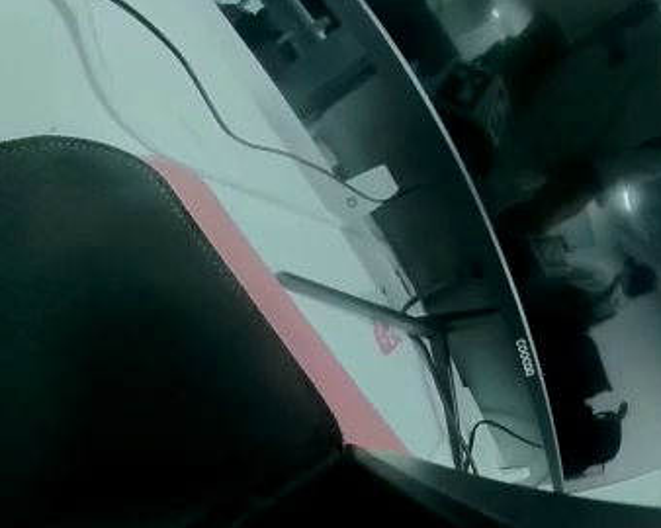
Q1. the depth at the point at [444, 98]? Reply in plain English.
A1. Close to 15.4 cm.

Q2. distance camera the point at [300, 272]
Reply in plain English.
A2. 20.1 cm.

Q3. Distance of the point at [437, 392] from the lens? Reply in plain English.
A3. Depth: 30.4 cm.

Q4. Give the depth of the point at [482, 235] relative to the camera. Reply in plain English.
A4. The point at [482, 235] sits about 18.0 cm away.

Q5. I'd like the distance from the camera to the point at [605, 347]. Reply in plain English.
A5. 17.7 cm or so.

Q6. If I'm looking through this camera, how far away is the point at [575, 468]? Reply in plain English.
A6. The camera is 24.1 cm from the point at [575, 468].

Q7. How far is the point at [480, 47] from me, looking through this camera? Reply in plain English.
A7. Its depth is about 13.5 cm.

